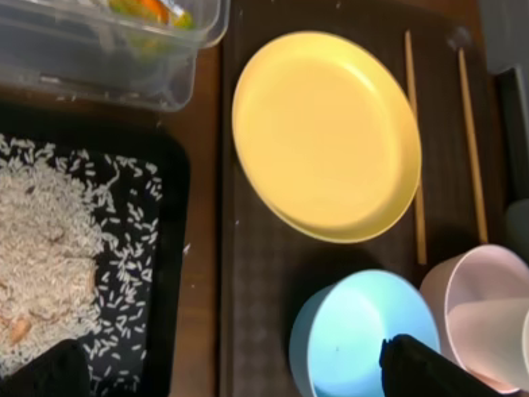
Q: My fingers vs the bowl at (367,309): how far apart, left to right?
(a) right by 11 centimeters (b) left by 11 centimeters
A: a
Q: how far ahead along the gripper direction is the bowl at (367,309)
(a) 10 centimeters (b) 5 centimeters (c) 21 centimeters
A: c
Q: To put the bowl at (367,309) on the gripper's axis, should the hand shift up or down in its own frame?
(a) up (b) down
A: b
